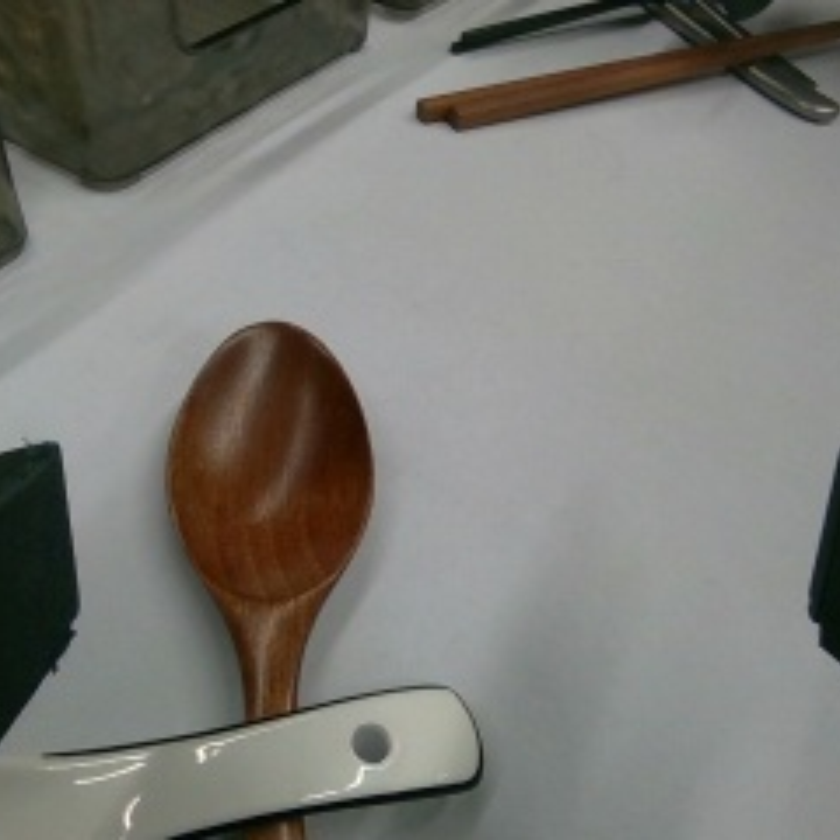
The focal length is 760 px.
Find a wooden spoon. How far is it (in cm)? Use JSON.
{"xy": [267, 446], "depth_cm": 15.9}
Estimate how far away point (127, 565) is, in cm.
15.3
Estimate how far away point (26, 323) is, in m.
0.192
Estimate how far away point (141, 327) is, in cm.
19.6
